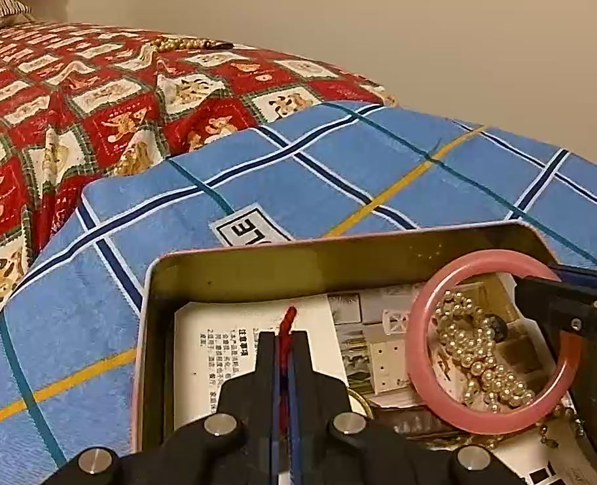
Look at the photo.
how far away is the spot at (x=177, y=254) from the camera in this shot 17.1 cm.
Is the open metal tin at pixel (x=339, y=257) nearer to the camera than the spot at (x=192, y=411), or the other way round? The spot at (x=192, y=411).
the camera and the spot at (x=179, y=65) less than 100 cm apart? Reply YES or NO. YES.
